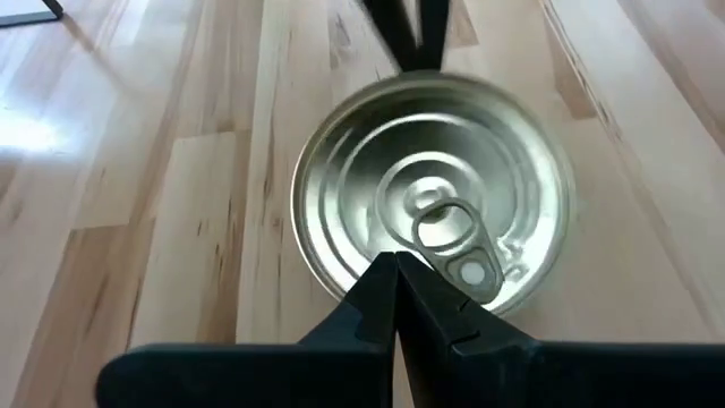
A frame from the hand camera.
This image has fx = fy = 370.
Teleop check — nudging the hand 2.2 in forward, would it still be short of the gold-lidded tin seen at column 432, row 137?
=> No.
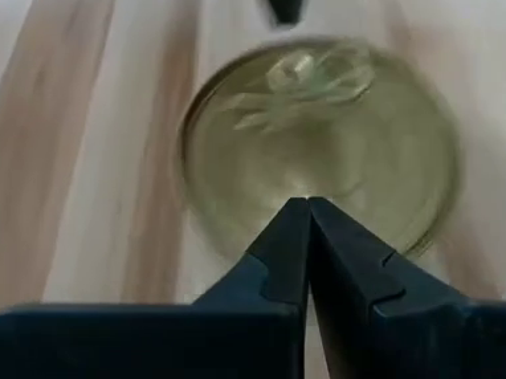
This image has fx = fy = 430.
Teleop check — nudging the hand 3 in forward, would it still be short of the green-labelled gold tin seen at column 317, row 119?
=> No.
